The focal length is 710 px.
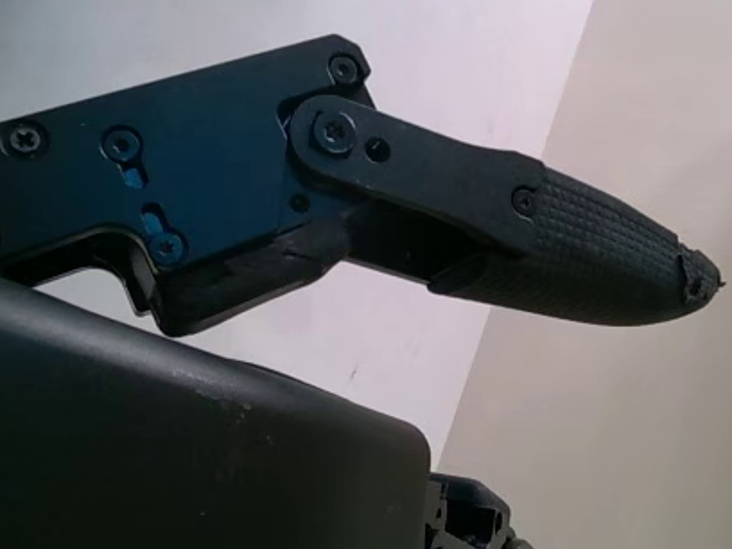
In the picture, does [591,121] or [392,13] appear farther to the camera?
[591,121]

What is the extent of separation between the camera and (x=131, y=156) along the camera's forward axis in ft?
0.263

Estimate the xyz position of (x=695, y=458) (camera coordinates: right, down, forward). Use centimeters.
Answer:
(27.2, 15.2, 57.9)

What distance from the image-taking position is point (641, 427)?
0.599 metres

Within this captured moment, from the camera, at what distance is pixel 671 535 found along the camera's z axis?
56.8 cm

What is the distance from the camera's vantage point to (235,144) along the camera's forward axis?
0.278 ft

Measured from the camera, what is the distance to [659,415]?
1.961 ft

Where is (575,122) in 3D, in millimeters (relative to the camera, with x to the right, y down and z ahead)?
(211, -154, 703)

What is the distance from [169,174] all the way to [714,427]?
23.87 inches

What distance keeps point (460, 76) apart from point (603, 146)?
306 millimetres

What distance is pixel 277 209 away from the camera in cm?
8.5

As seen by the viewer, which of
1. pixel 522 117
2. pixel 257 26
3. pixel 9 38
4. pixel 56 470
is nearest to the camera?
pixel 56 470

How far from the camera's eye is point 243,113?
8.6 cm

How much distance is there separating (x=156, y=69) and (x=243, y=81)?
0.175m

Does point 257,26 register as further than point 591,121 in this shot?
No

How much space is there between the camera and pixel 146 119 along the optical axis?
0.267 ft

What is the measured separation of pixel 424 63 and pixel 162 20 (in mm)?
187

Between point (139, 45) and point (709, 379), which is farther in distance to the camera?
point (709, 379)

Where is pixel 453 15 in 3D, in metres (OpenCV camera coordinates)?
(0.052, -0.155, 0.414)

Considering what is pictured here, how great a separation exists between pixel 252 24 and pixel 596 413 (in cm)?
47.0

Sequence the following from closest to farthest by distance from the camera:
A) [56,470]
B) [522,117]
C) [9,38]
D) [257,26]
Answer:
[56,470] < [9,38] < [257,26] < [522,117]

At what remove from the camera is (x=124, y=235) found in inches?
3.11

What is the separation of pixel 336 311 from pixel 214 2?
170 millimetres
